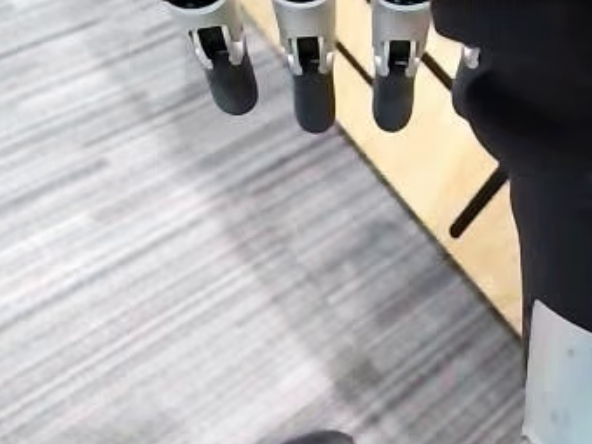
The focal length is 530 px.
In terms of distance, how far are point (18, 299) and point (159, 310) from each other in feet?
0.49

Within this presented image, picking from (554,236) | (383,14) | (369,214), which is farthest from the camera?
(369,214)

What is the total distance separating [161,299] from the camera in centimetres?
65.3

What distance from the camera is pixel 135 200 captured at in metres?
0.71

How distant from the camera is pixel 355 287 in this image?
0.68 m

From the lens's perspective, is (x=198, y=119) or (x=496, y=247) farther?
(x=198, y=119)

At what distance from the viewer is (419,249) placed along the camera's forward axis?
706 mm

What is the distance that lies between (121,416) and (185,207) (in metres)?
0.26

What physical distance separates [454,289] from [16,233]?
544mm

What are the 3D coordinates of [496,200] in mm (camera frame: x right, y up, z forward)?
(200, 22, 505)

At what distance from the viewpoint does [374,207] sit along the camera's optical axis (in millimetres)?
731

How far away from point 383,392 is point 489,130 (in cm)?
59.4

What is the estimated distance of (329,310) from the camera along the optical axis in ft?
2.16

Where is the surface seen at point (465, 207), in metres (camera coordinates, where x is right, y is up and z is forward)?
(0.183, 0.016, 0.553)

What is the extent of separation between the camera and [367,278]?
68.2 cm

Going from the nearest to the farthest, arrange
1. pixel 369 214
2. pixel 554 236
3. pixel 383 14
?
pixel 554 236
pixel 383 14
pixel 369 214

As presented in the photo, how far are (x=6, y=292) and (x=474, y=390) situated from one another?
0.56 m

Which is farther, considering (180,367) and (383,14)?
(180,367)

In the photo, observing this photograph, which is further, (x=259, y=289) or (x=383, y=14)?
(x=259, y=289)

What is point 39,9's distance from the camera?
84.3 cm

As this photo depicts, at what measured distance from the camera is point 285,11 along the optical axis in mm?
160

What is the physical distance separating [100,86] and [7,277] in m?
0.29

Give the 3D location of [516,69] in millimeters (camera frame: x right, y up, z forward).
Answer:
(26, 18, 60)
